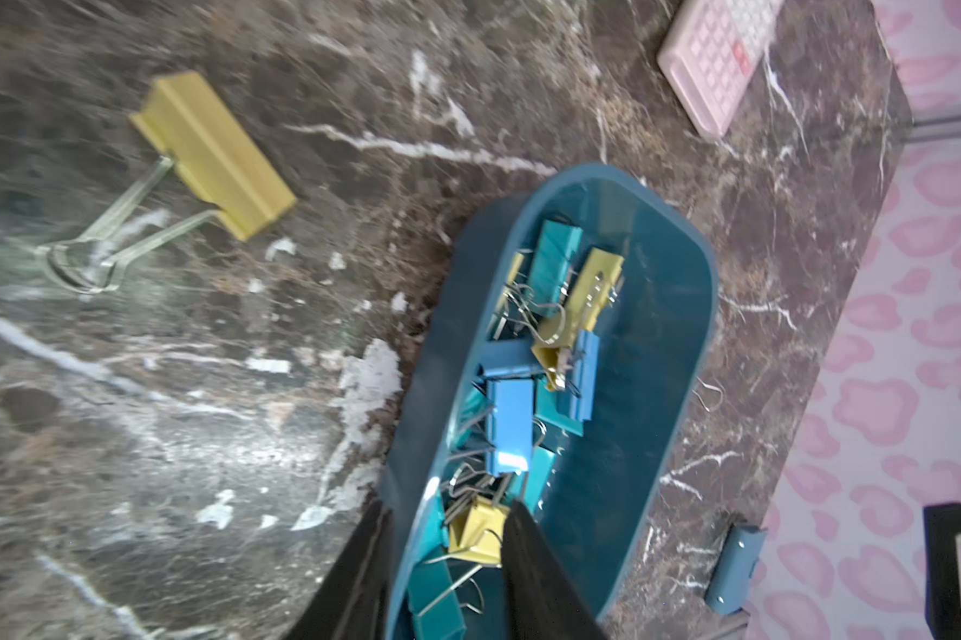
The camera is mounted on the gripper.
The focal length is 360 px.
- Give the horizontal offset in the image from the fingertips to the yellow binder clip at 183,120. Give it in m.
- 0.088 metres to the left.
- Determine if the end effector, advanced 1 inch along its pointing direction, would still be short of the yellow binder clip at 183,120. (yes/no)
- Yes.
